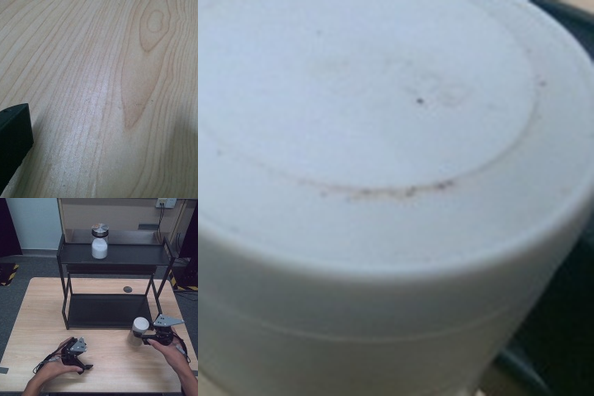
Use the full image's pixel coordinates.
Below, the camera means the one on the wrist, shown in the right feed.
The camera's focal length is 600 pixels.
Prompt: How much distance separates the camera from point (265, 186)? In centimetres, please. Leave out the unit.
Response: 5.9

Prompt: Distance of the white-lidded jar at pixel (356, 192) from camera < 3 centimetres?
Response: no

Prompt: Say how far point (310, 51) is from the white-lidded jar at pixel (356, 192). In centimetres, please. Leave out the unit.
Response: 2.3

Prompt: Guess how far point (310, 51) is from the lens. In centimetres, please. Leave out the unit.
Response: 7.3

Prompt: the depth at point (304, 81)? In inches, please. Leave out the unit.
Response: 2.7

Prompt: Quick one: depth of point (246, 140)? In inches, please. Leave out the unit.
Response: 2.4

